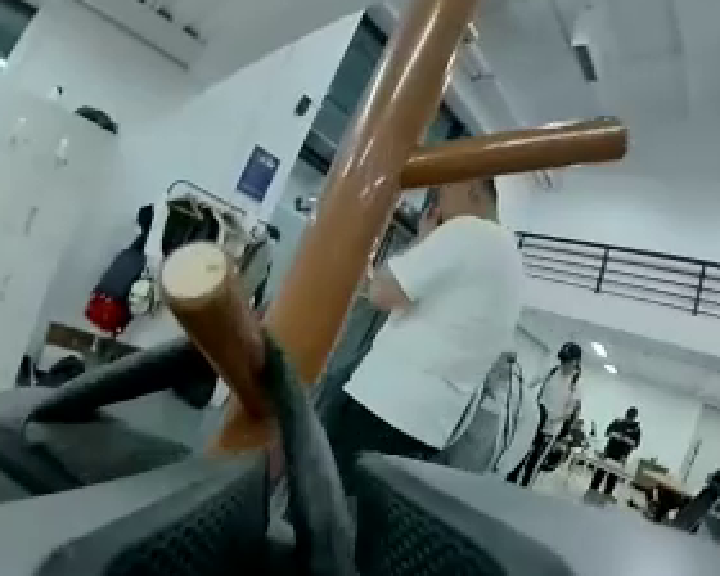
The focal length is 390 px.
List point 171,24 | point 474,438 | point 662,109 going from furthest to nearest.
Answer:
point 662,109, point 171,24, point 474,438

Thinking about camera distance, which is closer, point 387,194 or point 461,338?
point 387,194

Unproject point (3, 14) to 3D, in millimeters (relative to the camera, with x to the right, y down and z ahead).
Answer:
(-2099, -1627, 1414)

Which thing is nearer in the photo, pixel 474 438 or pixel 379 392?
pixel 379 392

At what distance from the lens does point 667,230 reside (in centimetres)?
439.1

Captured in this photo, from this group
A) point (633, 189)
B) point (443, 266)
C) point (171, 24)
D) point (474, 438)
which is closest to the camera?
point (443, 266)

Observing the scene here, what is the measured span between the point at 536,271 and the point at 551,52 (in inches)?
110.64

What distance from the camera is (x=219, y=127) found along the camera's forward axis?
2.499m

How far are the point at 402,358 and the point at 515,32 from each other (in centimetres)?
383.7

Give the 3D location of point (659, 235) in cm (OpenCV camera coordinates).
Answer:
(387.6, -60.3, 443.4)

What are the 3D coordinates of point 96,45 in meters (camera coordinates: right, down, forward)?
(-1.586, -1.482, 1.778)

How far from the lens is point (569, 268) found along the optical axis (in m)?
4.970

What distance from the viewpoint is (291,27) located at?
1672 millimetres

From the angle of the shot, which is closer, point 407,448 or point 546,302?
point 407,448

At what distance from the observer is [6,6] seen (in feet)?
4.611

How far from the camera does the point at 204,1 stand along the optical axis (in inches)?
67.59

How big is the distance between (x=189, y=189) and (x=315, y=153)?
1.408m

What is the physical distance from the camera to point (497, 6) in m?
3.108

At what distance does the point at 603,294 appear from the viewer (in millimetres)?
4720

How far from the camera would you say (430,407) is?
104.3cm

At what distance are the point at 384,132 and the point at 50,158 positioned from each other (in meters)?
2.164

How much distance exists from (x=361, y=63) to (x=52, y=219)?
316.8 cm

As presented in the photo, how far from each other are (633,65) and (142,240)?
15.269 ft
